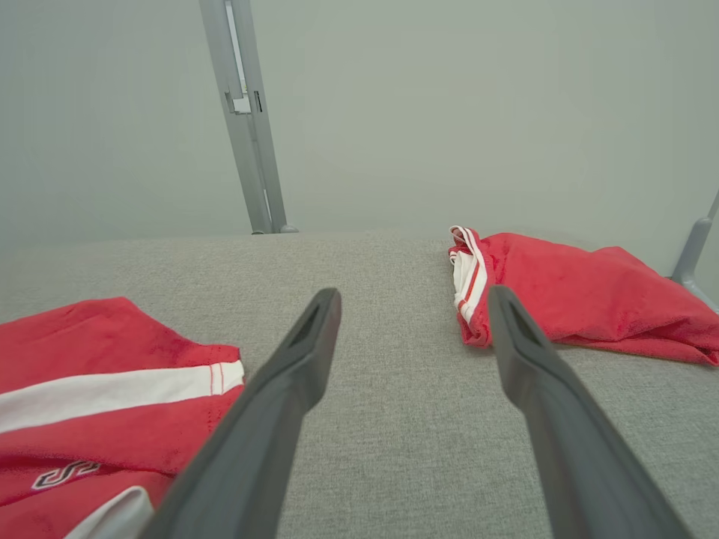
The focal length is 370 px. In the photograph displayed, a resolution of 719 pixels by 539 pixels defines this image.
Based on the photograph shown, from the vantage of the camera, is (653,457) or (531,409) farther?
(653,457)

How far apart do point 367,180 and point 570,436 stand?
656 mm

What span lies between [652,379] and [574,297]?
7.7cm

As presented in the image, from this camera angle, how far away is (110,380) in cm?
19.6

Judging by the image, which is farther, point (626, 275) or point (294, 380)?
point (626, 275)

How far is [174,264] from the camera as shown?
393 mm

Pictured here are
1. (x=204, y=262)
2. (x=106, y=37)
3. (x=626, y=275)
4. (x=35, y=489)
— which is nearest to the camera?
(x=35, y=489)

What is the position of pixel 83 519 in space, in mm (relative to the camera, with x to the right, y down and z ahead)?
(-108, 98, 149)

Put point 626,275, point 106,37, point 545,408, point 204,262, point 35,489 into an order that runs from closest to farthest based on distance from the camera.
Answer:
point 545,408 < point 35,489 < point 626,275 < point 204,262 < point 106,37

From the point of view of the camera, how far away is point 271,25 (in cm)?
56.7

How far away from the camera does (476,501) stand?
182 millimetres

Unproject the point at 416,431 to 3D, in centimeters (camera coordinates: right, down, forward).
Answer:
(3.4, 9.6, 21.5)

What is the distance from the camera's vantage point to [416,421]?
0.725 feet

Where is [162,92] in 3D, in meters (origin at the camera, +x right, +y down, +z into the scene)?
(-0.309, -0.280, 0.609)

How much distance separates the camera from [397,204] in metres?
0.71

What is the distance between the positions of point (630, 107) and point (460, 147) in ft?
1.02

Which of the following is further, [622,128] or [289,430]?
[622,128]

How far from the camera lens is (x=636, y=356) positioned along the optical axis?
25.8cm

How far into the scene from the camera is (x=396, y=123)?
2.077 ft

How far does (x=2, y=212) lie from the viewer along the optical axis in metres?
0.70

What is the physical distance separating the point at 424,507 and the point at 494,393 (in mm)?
86

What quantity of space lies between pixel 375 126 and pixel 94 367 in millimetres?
549

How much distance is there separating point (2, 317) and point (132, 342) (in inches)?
8.45
